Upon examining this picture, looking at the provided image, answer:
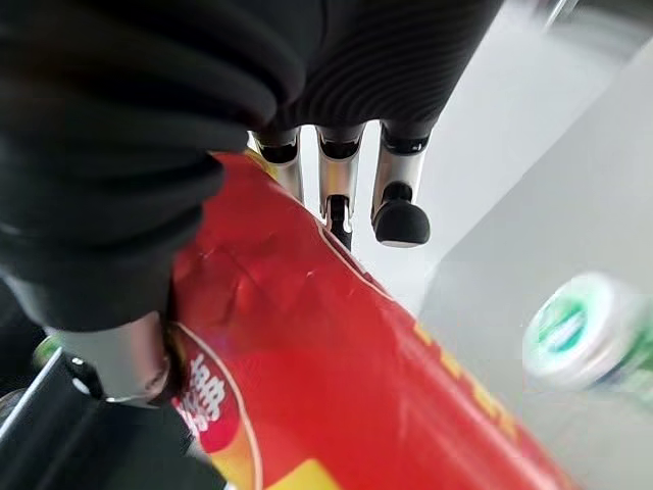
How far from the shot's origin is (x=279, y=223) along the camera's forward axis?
9.9cm

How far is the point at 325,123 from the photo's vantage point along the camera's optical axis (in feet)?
0.300

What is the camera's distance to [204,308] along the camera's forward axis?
8.6 centimetres

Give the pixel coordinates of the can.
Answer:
(356,378)

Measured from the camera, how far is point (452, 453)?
0.079m

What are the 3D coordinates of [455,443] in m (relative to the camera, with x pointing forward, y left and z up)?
(0.081, -0.037, -0.045)

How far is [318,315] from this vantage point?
0.283ft

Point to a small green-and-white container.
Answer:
(587, 332)

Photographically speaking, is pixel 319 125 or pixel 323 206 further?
pixel 323 206

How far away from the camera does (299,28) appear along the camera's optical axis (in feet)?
0.176

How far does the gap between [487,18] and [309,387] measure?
89mm

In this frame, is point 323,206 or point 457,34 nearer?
point 457,34

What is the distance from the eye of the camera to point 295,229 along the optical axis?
0.327 feet

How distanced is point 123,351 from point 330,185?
0.110 m

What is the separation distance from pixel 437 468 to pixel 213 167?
0.278 ft

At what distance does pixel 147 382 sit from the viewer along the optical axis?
8.3 cm

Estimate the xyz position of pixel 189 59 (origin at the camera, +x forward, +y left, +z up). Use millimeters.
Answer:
(47, 17, 29)

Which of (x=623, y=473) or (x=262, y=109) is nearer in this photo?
(x=262, y=109)
